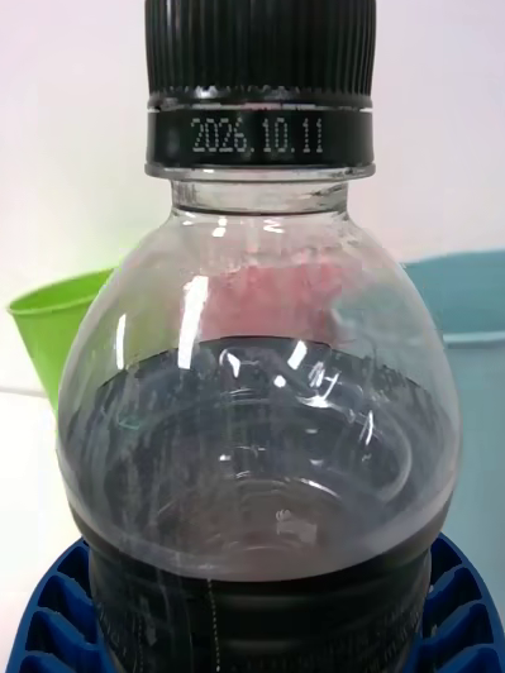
distance camera point [391, 47]
[A] 7.7 in [B] 3.9 in [C] 30.2 in [D] 15.3 in
Answer: D
Could you estimate how far point [103, 86] is from the camera?
[A] 21.3 in [B] 71.1 in [C] 38.9 in
Answer: A
Let me know whether point [501, 306] is farther from the camera than 27 in.
[A] Yes [B] No
Answer: B
Is distance camera to point [495, 129] smaller than 7 in?
[A] No [B] Yes
Answer: A
